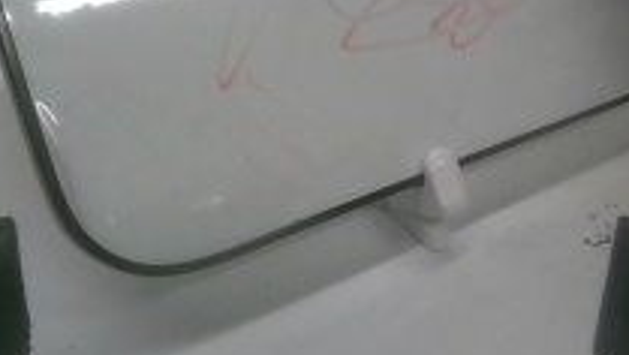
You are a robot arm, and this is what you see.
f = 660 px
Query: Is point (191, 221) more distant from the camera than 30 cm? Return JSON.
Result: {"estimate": false}
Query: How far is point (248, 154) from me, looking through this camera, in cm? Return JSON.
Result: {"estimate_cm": 19.0}
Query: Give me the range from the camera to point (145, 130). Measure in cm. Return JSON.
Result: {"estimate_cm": 17.5}
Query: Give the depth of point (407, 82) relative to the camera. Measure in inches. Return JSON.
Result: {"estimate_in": 8.8}
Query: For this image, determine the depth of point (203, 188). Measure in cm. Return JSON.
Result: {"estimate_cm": 18.2}
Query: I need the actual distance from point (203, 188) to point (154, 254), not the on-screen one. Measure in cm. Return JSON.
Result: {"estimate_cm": 2.3}
